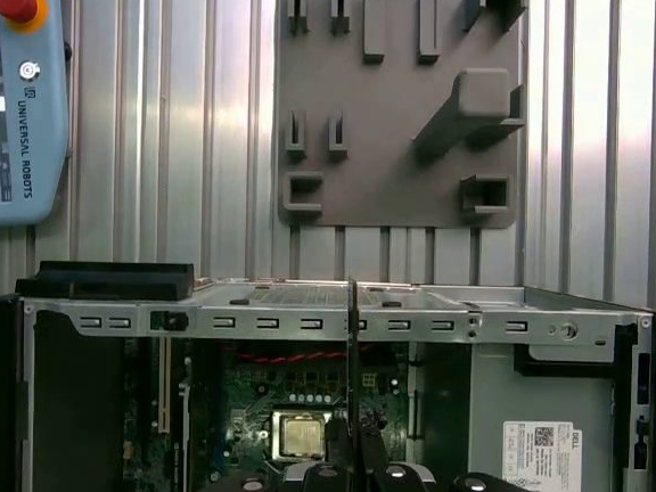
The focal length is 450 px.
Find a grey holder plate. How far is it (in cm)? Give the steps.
Pixel: (401, 109)
Edge pixels: (278, 97), (524, 101)
Apparent size = √((524 − 278)² + (101 − 97)²) = 246 px
Physical size ≈ 20.1 cm
Distance from the camera = focal length × physical size / apparent size = 450 × 20.1 / 246 = 36.8 cm
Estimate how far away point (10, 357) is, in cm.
23.0
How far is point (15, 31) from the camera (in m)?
0.361
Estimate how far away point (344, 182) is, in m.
0.391
